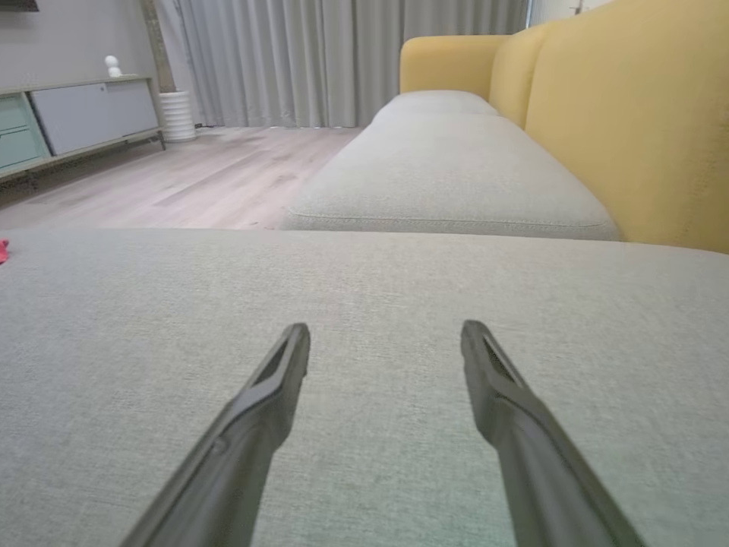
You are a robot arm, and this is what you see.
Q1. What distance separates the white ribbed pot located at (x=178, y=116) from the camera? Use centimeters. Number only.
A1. 311.0

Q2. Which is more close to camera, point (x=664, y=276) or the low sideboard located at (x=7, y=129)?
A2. point (x=664, y=276)

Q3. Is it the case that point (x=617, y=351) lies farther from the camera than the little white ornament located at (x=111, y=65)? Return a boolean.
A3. False

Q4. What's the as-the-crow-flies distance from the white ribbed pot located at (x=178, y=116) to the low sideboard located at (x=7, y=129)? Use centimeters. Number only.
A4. 139.4

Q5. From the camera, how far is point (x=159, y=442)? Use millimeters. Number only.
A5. 187

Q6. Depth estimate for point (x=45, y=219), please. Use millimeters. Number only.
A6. 1701

